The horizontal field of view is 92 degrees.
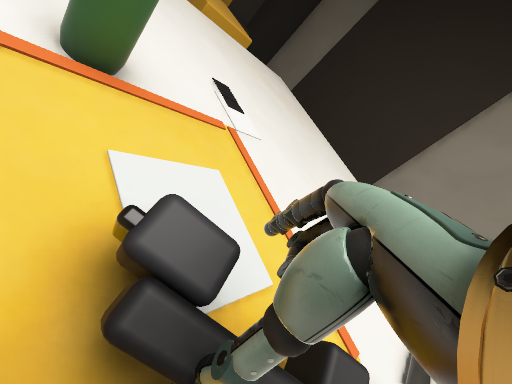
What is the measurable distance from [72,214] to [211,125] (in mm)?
253

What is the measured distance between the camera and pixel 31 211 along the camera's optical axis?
145mm

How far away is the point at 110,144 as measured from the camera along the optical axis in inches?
8.56

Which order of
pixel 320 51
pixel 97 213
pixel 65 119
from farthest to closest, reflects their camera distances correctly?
pixel 320 51, pixel 65 119, pixel 97 213

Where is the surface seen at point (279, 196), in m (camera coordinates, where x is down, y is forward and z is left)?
(0.008, 0.417, -0.039)

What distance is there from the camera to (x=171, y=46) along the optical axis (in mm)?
482

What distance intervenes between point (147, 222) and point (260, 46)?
259.8 centimetres

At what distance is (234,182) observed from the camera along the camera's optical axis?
326mm

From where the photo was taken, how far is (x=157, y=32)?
1.558ft

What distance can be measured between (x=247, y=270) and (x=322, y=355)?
100 millimetres

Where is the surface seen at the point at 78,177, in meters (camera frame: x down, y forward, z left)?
(-0.010, 0.178, 0.127)

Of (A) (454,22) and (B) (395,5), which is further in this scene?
(B) (395,5)

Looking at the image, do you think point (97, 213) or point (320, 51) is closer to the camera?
point (97, 213)

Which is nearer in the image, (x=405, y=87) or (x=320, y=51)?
(x=405, y=87)

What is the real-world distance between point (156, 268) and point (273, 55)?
274.6 cm

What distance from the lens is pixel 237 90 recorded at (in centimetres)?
61.7

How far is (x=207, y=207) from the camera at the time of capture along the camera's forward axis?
253 mm

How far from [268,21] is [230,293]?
98.25 inches

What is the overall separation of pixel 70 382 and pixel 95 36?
28.5 cm

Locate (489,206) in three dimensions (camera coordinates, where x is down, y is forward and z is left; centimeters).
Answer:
(8.6, 147.1, -137.7)

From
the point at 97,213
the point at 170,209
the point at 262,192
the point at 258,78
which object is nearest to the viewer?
the point at 170,209

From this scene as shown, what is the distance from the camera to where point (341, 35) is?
6.826 feet

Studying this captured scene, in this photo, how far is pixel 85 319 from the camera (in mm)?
133
